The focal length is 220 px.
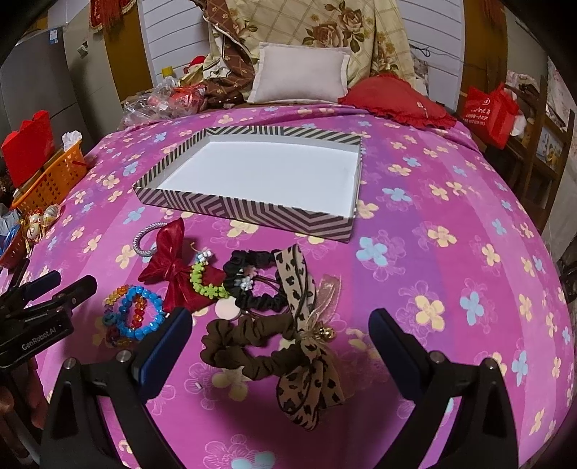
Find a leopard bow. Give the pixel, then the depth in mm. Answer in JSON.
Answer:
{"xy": [309, 393], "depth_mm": 108}

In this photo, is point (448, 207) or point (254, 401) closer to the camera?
point (254, 401)

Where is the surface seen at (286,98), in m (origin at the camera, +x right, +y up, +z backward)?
(0.032, 0.593, -0.739)

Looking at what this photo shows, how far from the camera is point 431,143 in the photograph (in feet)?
1.336

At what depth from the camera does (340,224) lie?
8.32 inches

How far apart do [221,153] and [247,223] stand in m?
0.213

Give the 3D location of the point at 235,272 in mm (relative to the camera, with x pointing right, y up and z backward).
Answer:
(-35, -21, -179)

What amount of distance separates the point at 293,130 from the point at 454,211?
0.311 meters

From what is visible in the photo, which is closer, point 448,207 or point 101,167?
point 448,207

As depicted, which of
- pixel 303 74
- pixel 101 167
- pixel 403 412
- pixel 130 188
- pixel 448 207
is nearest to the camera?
pixel 403 412

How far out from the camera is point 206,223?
268mm

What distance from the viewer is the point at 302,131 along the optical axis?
1.193 ft

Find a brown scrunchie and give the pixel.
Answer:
(245, 346)

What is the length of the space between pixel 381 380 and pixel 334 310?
7.5cm

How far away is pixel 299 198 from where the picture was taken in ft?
0.931

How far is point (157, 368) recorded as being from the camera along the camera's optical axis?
67 mm

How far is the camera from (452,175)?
316 millimetres

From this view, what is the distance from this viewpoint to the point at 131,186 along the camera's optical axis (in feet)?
1.203

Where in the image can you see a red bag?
(490, 108)

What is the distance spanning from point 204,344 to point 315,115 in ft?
1.848
